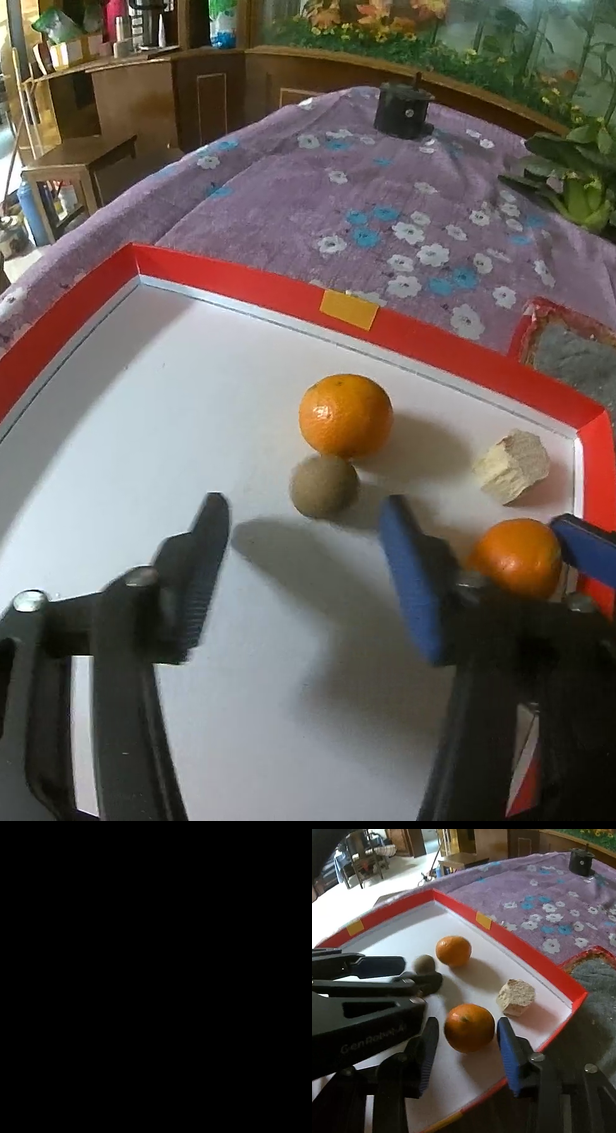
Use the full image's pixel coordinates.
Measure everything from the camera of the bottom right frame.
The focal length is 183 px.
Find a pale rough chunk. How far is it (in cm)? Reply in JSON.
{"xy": [517, 993], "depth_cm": 13.5}
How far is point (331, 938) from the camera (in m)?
0.21
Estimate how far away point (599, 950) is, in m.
0.18
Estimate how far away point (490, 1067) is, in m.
0.12
